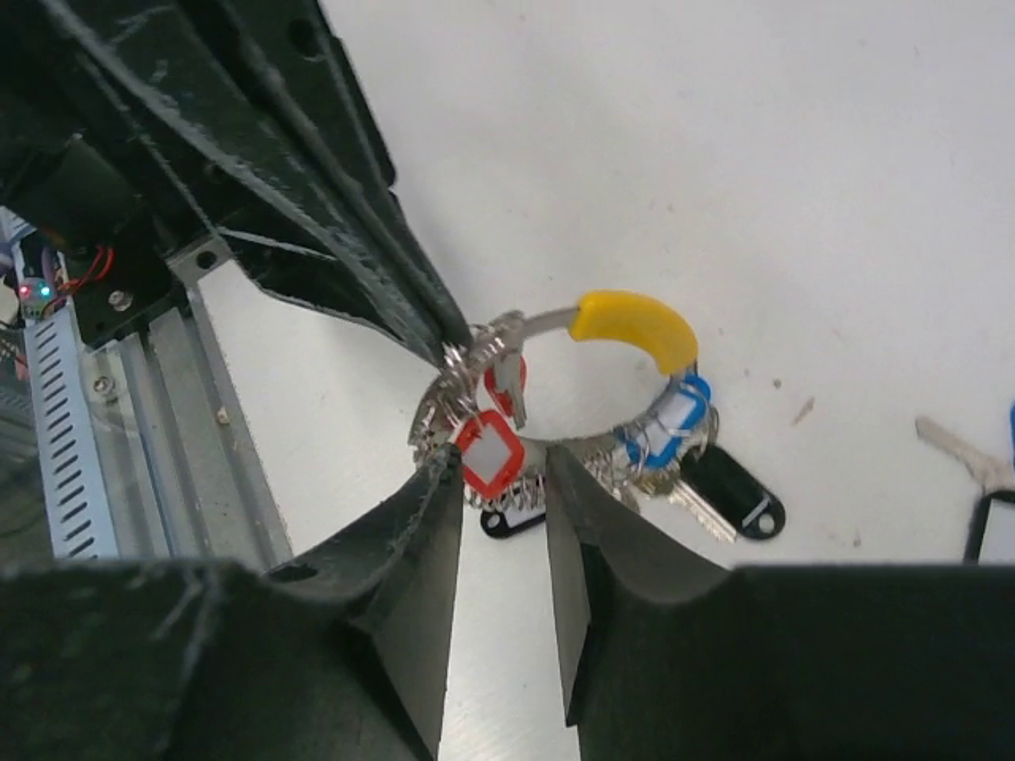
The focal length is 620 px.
1. Would carrying the red key at column 492, row 447 to the black-tagged key at column 714, row 474 move it farther from the camera or closer to the camera?
farther
2. Assess: is the black-tagged key at column 714, row 474 too wide for a finger spread of 4cm?
no
3. Someone wants to drag the red key at column 492, row 447 to the black-tagged key at column 714, row 474. Do they drag it right or left in the picture?
right
